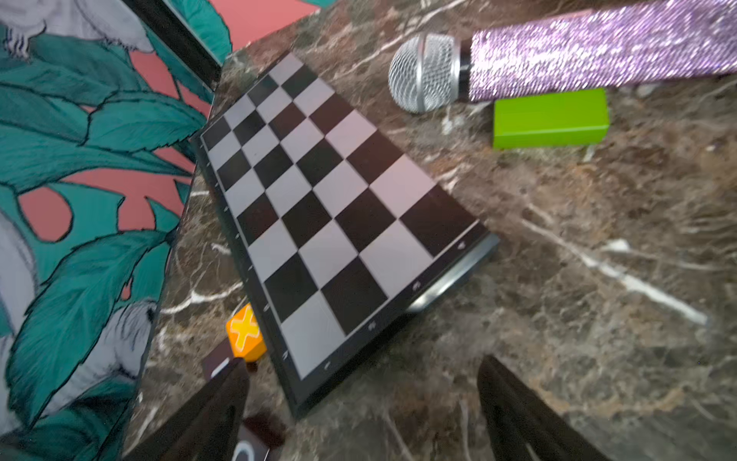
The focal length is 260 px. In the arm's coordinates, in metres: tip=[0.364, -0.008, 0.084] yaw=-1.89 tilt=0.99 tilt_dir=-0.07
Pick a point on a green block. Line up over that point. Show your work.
Green block: at (559, 119)
Going straight down, the gripper lands at: (402, 368)
Offset right in the picture ≈ 0.113 m
Offset up in the picture ≈ 0.128 m
Picture right, in the arm's axes = (cos(yaw), sin(yaw)) = (cos(-1.89), sin(-1.89)) = (-0.314, -0.949)
Picture up, in the arm's axes = (-sin(yaw), cos(yaw)) = (0.949, -0.314)
Move = offset right × picture right + offset up × picture up = 0.113 × (-0.314, -0.949) + 0.128 × (0.949, -0.314) = (0.086, -0.147) m
Target = tip + move = (0.364, -0.008) + (0.086, -0.147) = (0.450, -0.155) m
Length of the move = √(0.086² + (-0.147)²) = 0.170 m
Already lined up (within 0.02 m)? 0.170 ≥ 0.02, so no
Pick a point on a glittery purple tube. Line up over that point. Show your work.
Glittery purple tube: at (577, 53)
Going straight down, the gripper lands at: (402, 368)
Offset right in the picture ≈ 0.125 m
Offset up in the picture ≈ 0.154 m
Picture right, in the arm's axes = (cos(yaw), sin(yaw)) = (cos(-1.89), sin(-1.89)) = (-0.314, -0.949)
Picture up, in the arm's axes = (-sin(yaw), cos(yaw)) = (0.949, -0.314)
Move = offset right × picture right + offset up × picture up = 0.125 × (-0.314, -0.949) + 0.154 × (0.949, -0.314) = (0.107, -0.167) m
Target = tip + move = (0.364, -0.008) + (0.107, -0.167) = (0.471, -0.175) m
Length of the move = √(0.107² + (-0.167)²) = 0.198 m
Already lined up (within 0.02 m)? 0.198 ≥ 0.02, so no
